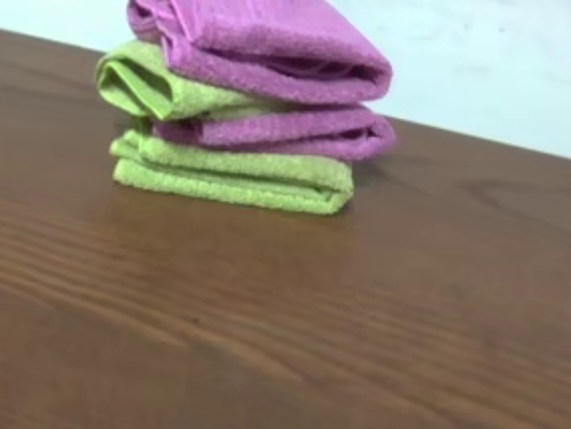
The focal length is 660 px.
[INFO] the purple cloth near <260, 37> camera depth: 0.400m
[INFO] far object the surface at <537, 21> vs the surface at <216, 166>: The surface at <537, 21>
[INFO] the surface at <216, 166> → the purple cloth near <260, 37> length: 0.090m
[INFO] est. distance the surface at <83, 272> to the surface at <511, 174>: 0.366m
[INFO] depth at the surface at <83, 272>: 0.363m
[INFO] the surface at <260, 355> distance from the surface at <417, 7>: 0.399m
